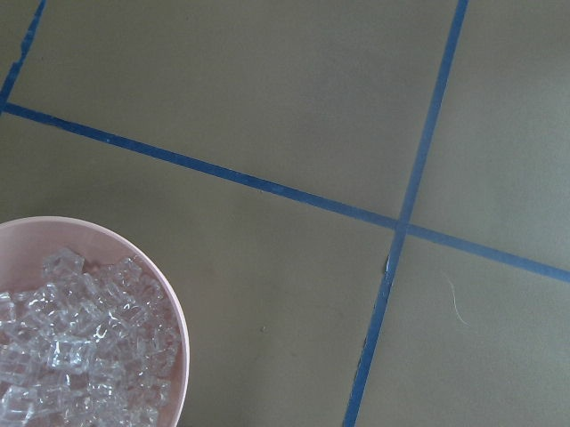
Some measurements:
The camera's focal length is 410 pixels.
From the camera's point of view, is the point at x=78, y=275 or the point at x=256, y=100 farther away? The point at x=256, y=100.
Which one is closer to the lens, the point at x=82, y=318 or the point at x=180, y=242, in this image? The point at x=82, y=318.
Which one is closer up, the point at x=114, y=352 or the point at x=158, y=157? The point at x=114, y=352.
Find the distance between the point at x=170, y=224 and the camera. About 38.1 centimeters.
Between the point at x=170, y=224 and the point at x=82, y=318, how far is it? About 10.7 centimeters.
